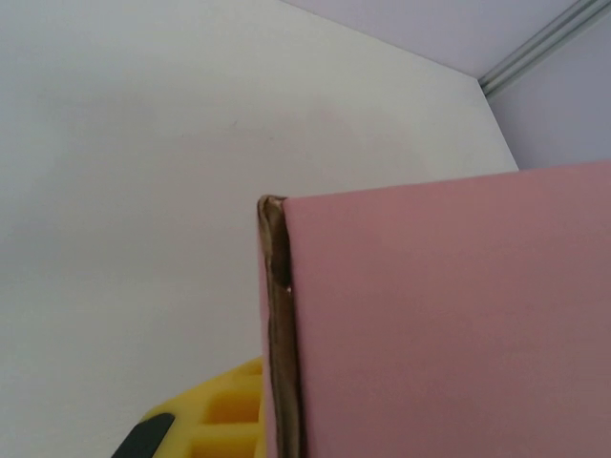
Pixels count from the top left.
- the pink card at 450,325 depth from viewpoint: 5 centimetres.
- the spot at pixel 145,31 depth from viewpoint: 37 centimetres.
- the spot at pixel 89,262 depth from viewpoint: 26 centimetres.
